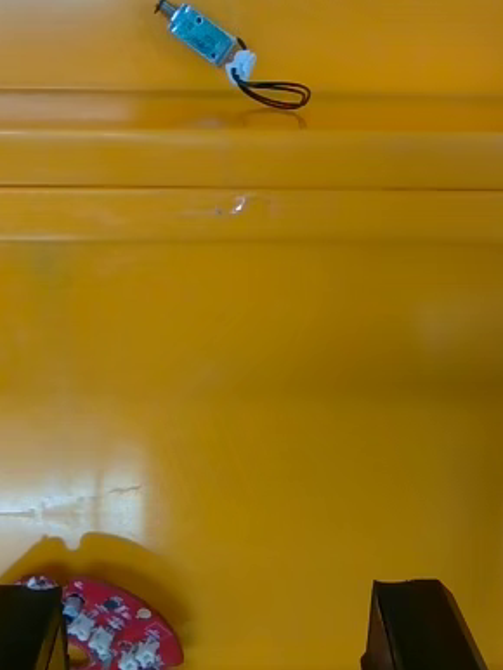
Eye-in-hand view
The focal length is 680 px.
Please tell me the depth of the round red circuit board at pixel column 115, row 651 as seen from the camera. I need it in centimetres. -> ~30.6 centimetres.
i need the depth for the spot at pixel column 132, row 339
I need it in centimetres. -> ~26.2 centimetres.
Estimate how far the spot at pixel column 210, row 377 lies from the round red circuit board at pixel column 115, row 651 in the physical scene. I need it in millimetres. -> ~135 millimetres.
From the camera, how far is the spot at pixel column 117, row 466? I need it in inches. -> ~11.2 inches.
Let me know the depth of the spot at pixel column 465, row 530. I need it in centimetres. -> ~30.7 centimetres.
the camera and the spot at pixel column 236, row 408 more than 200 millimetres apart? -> Yep.
